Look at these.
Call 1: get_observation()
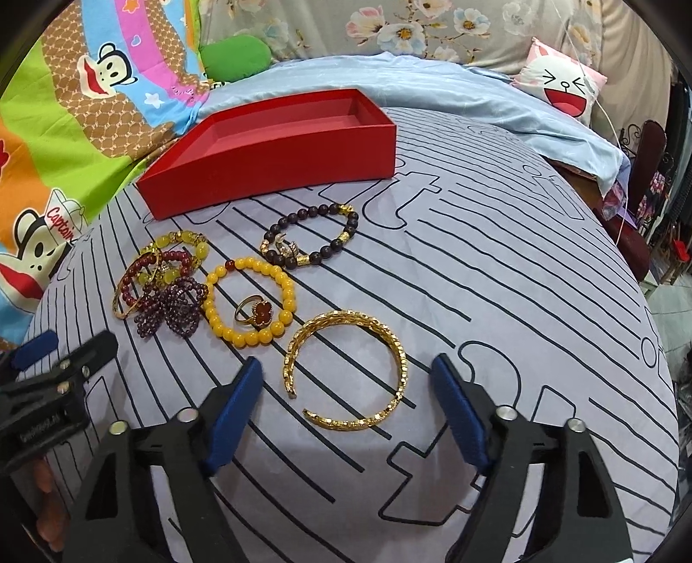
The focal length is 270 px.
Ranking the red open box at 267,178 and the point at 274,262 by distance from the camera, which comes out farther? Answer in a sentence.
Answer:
Of the two, the red open box at 267,178 and the point at 274,262, the farther is the red open box at 267,178.
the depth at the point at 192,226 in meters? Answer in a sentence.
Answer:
From the lens, the point at 192,226 is about 0.205 metres away.
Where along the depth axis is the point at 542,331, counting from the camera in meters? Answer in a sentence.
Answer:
The camera is separated from the point at 542,331 by 0.123 metres.
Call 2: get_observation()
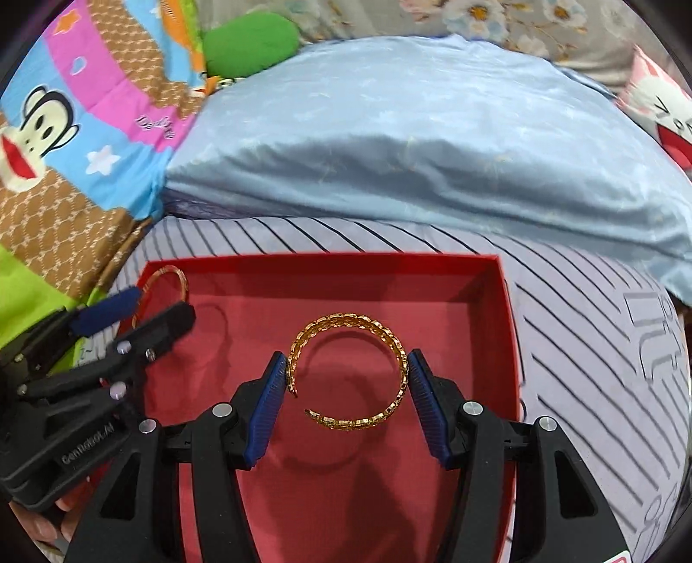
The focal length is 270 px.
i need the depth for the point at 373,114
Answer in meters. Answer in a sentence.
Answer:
The image puts the point at 373,114 at a depth of 0.258 metres.
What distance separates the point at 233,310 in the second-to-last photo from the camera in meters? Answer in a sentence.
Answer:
The point at 233,310 in the second-to-last photo has a depth from the camera of 0.149 metres.
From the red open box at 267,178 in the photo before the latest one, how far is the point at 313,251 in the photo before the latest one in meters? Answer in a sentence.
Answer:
The estimated distance from the point at 313,251 in the photo before the latest one to the red open box at 267,178 in the photo before the latest one is 0.090 metres.
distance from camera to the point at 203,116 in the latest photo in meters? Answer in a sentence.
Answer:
The image puts the point at 203,116 in the latest photo at a depth of 0.398 metres.
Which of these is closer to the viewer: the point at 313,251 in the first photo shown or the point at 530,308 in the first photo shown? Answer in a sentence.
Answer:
Of the point at 313,251 in the first photo shown and the point at 530,308 in the first photo shown, nearest the camera position is the point at 530,308 in the first photo shown.
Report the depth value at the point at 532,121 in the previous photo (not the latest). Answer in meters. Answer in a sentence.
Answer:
The distance between the lens and the point at 532,121 in the previous photo (not the latest) is 0.404 metres.
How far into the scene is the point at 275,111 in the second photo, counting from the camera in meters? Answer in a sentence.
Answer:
Looking through the camera, the point at 275,111 in the second photo is about 0.314 metres away.
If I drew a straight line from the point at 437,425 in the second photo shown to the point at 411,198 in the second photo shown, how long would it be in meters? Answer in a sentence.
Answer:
From the point at 437,425 in the second photo shown to the point at 411,198 in the second photo shown it is 0.250 metres.
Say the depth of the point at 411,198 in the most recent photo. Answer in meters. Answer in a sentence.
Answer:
Measured from the camera, the point at 411,198 in the most recent photo is 0.274 metres away.
